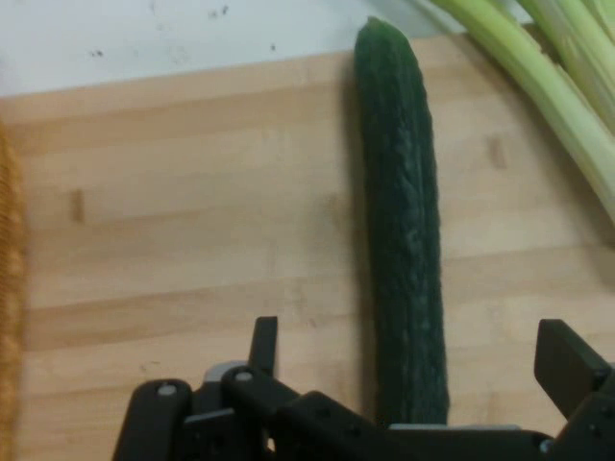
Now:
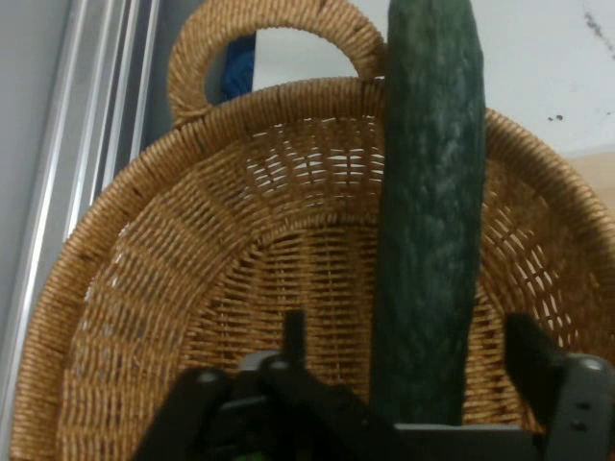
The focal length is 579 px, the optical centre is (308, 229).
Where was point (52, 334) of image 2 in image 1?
out of view
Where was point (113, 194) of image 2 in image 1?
out of view
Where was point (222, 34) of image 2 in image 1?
out of view
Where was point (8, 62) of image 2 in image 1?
out of view
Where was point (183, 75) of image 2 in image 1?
out of view
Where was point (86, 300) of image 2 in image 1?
out of view
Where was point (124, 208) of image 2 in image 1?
out of view
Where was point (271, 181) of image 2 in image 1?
out of view
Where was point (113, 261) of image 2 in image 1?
out of view
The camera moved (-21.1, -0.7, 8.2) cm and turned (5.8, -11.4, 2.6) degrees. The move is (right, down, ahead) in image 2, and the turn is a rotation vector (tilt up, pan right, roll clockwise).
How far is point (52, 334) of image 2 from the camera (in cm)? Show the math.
Match in image 1: out of view, so can't triangulate
Depth ≈ 28.3 cm
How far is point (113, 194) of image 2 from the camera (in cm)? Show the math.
Match in image 1: out of view, so can't triangulate
Depth ≈ 29.1 cm
